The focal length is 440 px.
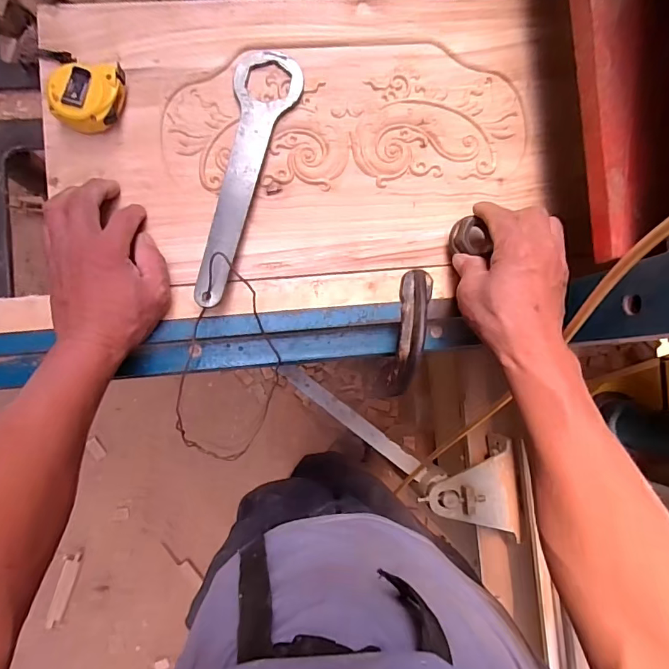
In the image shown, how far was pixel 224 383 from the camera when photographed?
1286mm

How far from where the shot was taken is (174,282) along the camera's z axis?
0.421 meters

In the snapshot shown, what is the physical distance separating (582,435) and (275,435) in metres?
1.095

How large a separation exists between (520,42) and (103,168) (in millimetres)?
435

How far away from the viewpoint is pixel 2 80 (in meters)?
0.480

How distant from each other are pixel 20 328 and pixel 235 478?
3.242 feet

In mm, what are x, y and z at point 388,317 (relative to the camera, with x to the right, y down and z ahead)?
(53, -16, 445)

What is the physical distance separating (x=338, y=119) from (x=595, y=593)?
1.473 feet

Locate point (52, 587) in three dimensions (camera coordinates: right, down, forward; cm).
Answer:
(-78.1, 70.1, 118.7)

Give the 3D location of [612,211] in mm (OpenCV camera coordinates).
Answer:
(215, -95, 356)

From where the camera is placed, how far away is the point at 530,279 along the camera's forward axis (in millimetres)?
352

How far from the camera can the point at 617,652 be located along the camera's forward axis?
0.276 metres

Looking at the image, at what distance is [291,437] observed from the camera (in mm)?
1331

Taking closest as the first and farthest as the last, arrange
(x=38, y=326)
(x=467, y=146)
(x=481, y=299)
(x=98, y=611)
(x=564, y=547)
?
1. (x=564, y=547)
2. (x=481, y=299)
3. (x=38, y=326)
4. (x=467, y=146)
5. (x=98, y=611)

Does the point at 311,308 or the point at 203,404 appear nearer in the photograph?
the point at 311,308

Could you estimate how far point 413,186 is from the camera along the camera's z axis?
45.8 cm

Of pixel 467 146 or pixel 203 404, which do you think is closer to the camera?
pixel 467 146

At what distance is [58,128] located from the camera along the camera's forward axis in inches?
16.72

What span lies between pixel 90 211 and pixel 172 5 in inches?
9.35

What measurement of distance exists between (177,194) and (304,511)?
43.5 centimetres

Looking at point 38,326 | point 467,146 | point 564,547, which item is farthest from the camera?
point 467,146

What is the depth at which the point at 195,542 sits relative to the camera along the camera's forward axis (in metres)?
1.253

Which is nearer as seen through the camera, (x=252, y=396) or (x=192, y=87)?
(x=192, y=87)
